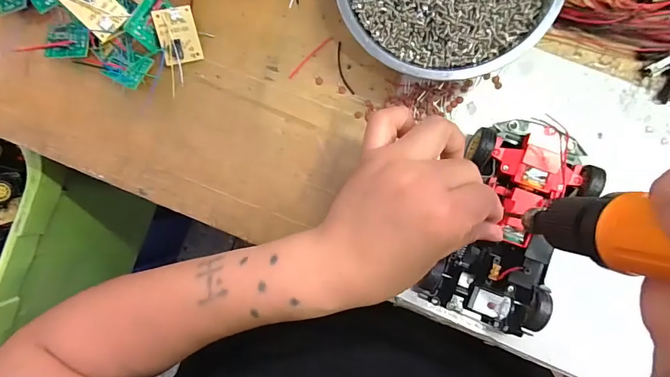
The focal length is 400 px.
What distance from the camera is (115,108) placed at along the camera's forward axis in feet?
1.05

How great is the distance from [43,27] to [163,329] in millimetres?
277

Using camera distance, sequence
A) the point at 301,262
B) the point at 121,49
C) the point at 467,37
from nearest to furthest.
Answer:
the point at 301,262 → the point at 467,37 → the point at 121,49

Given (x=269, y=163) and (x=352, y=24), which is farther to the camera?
(x=269, y=163)

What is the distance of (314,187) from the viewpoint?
31.8 centimetres

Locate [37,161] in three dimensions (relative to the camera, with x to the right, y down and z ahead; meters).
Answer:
(-0.304, -0.027, 0.393)

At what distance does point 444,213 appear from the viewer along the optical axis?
20.8 centimetres

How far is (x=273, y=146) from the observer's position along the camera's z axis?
1.046ft

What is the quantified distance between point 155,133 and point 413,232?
226 mm

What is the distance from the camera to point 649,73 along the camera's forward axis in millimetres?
304

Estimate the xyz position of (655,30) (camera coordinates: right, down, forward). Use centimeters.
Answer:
(22.1, -10.9, 29.9)

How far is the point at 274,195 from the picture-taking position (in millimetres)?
319

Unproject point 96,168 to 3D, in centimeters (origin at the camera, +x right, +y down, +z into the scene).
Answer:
(-20.0, -1.7, 32.7)

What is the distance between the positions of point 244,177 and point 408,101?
5.51 inches

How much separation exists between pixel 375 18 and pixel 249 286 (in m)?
0.19

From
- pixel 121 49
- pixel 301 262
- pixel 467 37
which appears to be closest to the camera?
pixel 301 262

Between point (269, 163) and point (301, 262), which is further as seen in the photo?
point (269, 163)

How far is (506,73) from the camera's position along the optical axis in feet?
1.02

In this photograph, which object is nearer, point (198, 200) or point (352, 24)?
point (352, 24)

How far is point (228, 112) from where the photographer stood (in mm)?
317

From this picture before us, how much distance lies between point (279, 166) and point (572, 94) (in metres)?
0.22

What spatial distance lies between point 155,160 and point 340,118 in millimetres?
154

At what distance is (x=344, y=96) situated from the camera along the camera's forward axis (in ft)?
1.04
